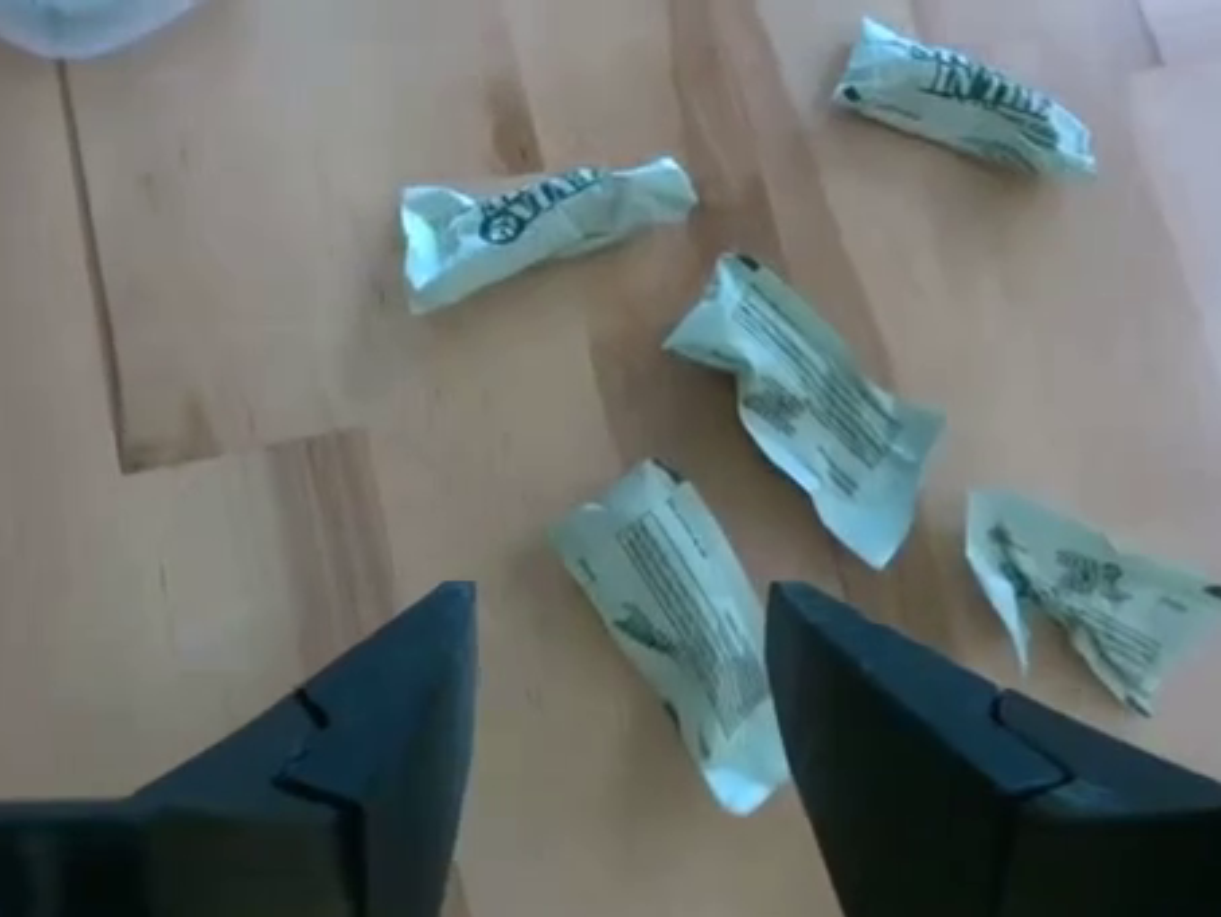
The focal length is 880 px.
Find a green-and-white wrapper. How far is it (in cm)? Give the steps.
Pixel: (915, 84)
Opposite edges: (852, 61), (1091, 151)
Span in the image = √((1091 − 852)² + (151 − 61)²) = 255 px
Actual span ≈ 5.3 cm
Depth = focal length × actual span ÷ span in the image = 880 × 5.3 ÷ 255 = 18.3 cm
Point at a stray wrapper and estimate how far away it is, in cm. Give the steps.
Pixel: (843, 434)
Opposite edges: (693, 310), (916, 500)
Span in the image = √((916 − 693)² + (500 − 310)²) = 293 px
Actual span ≈ 5.5 cm
Depth = focal length × actual span ÷ span in the image = 880 × 5.5 ÷ 293 = 16.5 cm
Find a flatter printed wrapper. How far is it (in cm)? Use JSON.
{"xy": [1136, 609], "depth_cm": 16.2}
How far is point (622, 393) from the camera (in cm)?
16.7
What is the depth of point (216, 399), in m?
0.158
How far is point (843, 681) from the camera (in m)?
0.086
